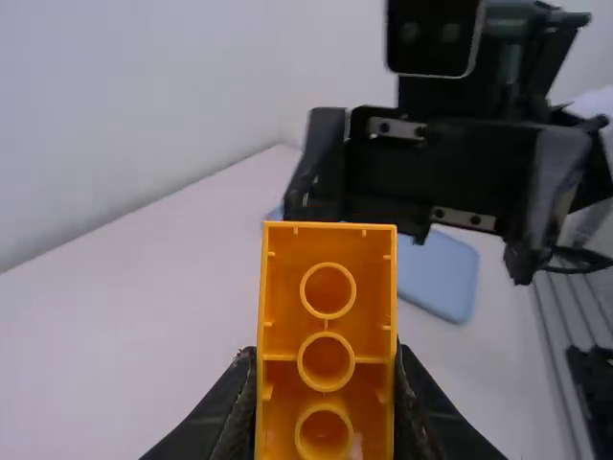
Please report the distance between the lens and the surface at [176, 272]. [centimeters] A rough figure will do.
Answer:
51 centimeters
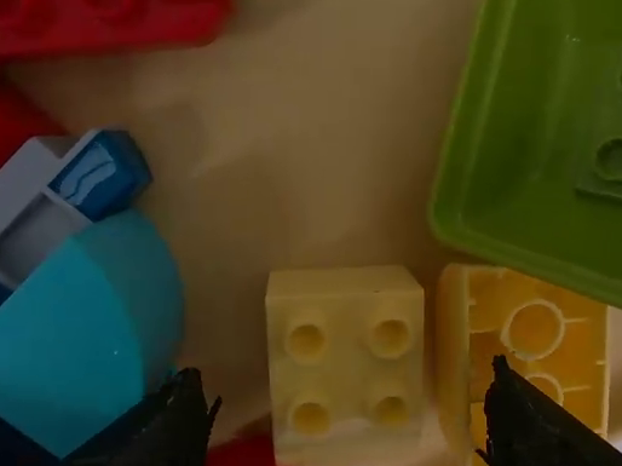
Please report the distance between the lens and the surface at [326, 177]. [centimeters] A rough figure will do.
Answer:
11 centimeters
